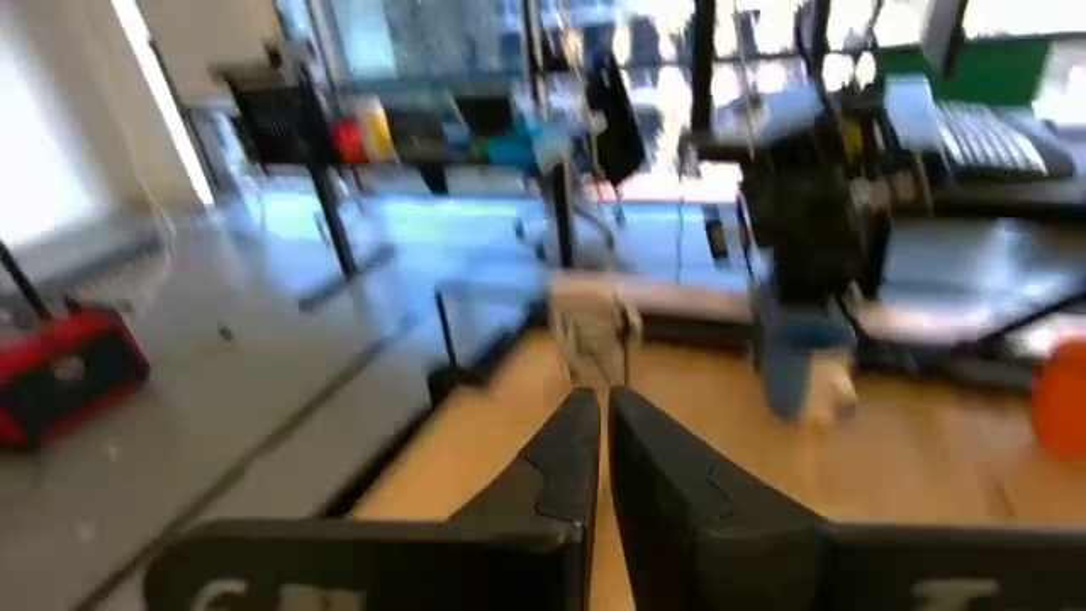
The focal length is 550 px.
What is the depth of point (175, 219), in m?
4.057
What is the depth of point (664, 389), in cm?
67.4
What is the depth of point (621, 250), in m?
2.784
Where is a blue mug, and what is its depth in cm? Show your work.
Location: (808, 341)
Opposite edges: (807, 314), (807, 420)
Span in pixels = 420 - 314 = 106 px
Actual span ≈ 11.4 cm
Distance = focal length · actual span / span in pixels = 550 · 11.4 / 106 = 59.2 cm
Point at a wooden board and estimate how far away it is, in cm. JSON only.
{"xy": [934, 460], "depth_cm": 53.5}
